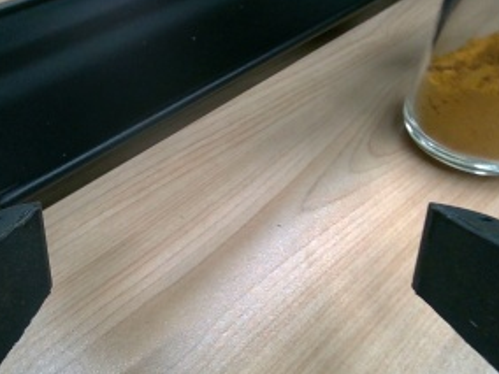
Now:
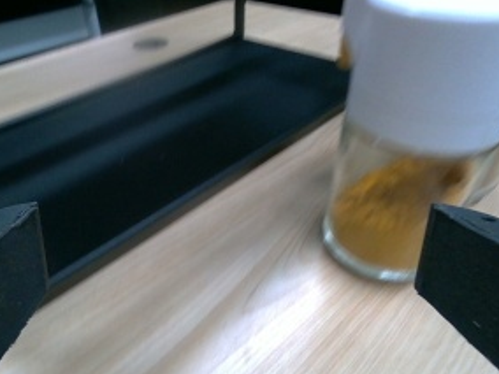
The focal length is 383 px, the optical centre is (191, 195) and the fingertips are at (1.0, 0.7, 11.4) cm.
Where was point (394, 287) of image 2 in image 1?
[498, 182]
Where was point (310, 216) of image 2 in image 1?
[380, 104]
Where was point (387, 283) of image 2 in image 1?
[489, 178]
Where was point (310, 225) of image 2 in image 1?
[380, 114]
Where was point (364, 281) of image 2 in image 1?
[458, 176]
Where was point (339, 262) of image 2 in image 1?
[425, 154]
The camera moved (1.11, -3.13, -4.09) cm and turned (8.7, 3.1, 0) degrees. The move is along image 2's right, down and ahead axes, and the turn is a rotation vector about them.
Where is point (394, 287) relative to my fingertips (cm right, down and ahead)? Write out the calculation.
Match in image 1: (498, 182)
Lens distortion: small
Corrected for the turn = (498, 182) rotated by (-8.7, -3.1, 0) degrees = (467, 240)
Parallax in x = 467 - 394 = 73 px
Pixels from centre = 467 - 191 = 276 px
Depth = (focal length × move right - pixels from centre × move ahead) / parallax = (383 × 1.11 - 276 × (-4.09)) / 73 = (425.13 - (-1128.84)) / 73 = 1553.97 / 73 = 21.3 cm
Right of the camera = (x - centre x) × depth / focal length = (394 - 191) × 21.3 / 383 = 11.3 cm
Down from the camera = (y - centre y) × depth / focal length = (287 - 195) × 21.3 / 383 = 5.1 cm
From the fingertips = (right, down, depth) - fingertips = (11.3, 5.1, 21.3) - (1.0, 0.7, 11.4) = (10.3, 4.4, 9.9) cm
Between the fingers? no
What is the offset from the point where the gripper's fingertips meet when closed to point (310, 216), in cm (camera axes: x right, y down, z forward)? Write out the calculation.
Match in image 1: (380, 104)
Lens distortion: small
Corrected for the turn = (380, 104) rotated by (-8.7, -3.1, 0) degrees = (351, 165)
Parallax in y = 165 - 216 = -51 px
Pixels from centre = 165 - 195 = -30 px
Depth = (focal length × move down - pixels from centre × move ahead) / parallax = (383 × (-3.13) - (-30) × (-4.09)) / (-51) = (-1198.79 - 122.7) / (-51) = -1321.49 / (-51) = 25.9 cm
Right of the camera = (x - centre x) × depth / focal length = (310 - 191) × 25.9 / 383 = 8.0 cm
Down from the camera = (y - centre y) × depth / focal length = (216 - 195) × 25.9 / 383 = 1.4 cm
From the fingertips = (right, down, depth) - fingertips = (8.0, 1.4, 25.9) - (1.0, 0.7, 11.4) = (7.0, 0.7, 14.5) cm
Between the fingers? no
